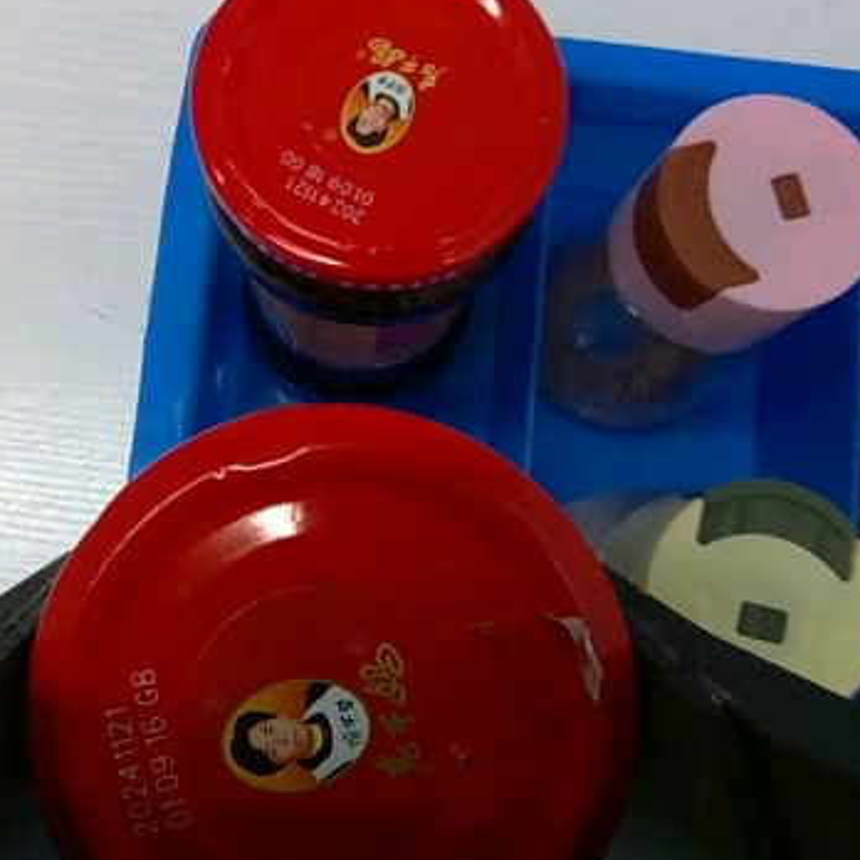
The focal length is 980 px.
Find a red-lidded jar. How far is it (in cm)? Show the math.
Location: (332, 666)
Edges: (30, 712), (633, 712)
Apparent span = 633 - 30 = 603 px
True span: about 6.5 cm
Distance from the camera = focal length * true span / apparent span = 980 * 6.5 / 603 = 10.6 cm
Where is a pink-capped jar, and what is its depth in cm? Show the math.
Location: (757, 221)
Edges: (628, 193), (767, 334)
Apparent span = sqrt((767 - 628)^2 + (334 - 193)^2) = 198 px
True span: about 4.2 cm
Distance from the camera = focal length * true span / apparent span = 980 * 4.2 / 198 = 20.8 cm
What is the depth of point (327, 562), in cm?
10.3
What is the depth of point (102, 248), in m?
0.305
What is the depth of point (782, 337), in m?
0.284
